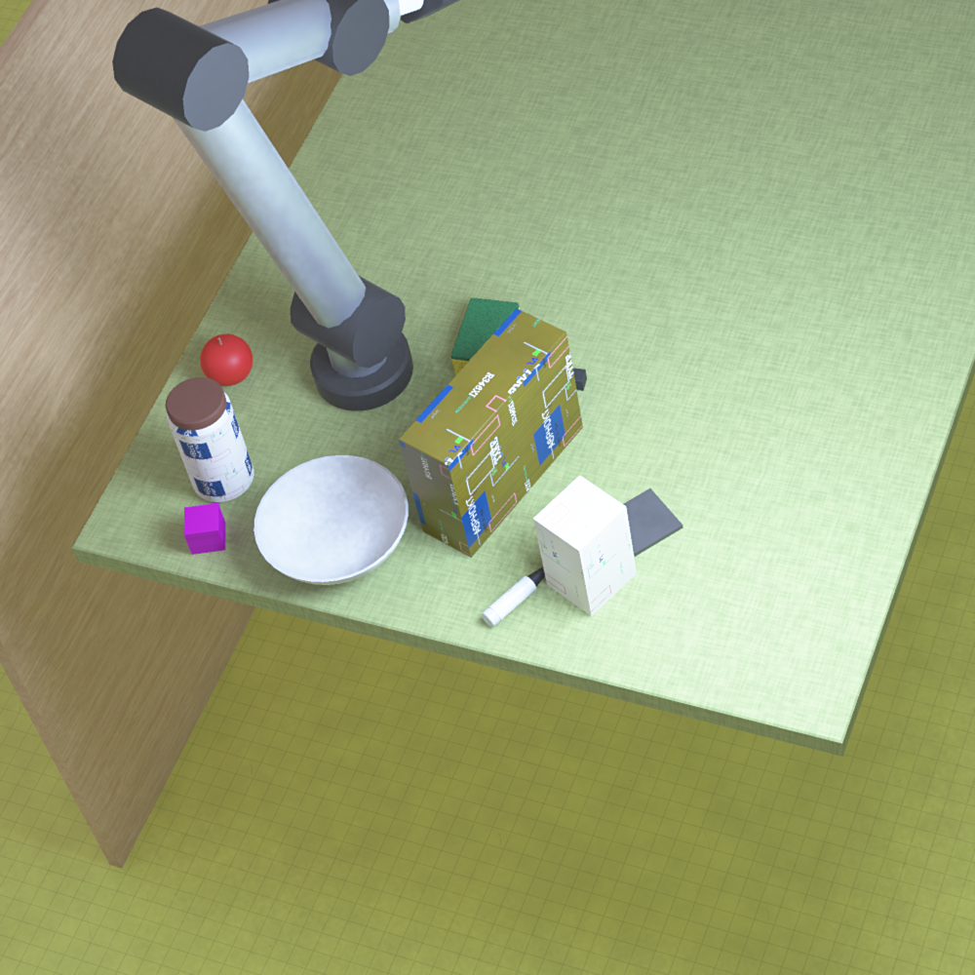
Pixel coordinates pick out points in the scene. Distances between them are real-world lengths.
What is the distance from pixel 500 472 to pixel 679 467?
0.208 meters

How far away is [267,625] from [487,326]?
39.60 inches

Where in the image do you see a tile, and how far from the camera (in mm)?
[649, 521], 2675 mm

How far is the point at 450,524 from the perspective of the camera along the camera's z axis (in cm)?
265.5

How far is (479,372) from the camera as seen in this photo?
2624mm

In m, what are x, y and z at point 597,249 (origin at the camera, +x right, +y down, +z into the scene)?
(0.131, -0.284, 2.934)

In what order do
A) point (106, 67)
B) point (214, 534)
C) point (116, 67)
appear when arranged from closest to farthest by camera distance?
1. point (116, 67)
2. point (214, 534)
3. point (106, 67)

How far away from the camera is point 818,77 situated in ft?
10.025

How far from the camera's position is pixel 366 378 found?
2816mm

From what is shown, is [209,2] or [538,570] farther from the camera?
[209,2]

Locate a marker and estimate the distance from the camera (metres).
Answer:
(513,598), 2.625 metres

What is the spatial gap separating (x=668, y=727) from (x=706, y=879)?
0.814 feet

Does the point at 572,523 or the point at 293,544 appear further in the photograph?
the point at 293,544

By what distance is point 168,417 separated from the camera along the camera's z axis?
2.699m

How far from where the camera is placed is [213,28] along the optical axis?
2.384m

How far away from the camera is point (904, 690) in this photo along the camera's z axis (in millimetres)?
3479

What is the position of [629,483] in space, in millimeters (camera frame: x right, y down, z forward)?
(156, -5, 2718)

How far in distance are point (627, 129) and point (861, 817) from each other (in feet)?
3.309

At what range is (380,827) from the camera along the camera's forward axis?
136.37 inches
